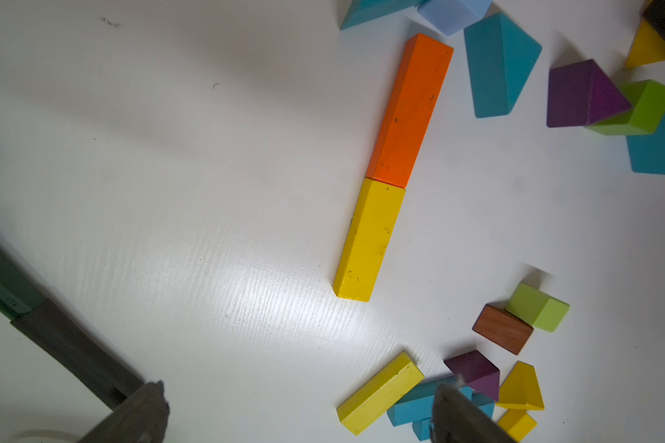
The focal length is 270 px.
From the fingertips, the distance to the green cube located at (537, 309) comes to 269 millimeters.
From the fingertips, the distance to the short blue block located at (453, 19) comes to 222 millimeters.
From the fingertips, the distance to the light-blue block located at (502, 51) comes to 223 millimeters.
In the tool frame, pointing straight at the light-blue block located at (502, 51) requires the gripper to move up.
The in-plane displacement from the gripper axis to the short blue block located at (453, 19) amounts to 98 millimeters right and 129 millimeters up.
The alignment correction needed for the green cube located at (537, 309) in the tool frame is 219 millimeters right and 76 millimeters down.
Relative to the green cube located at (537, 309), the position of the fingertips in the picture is lower.
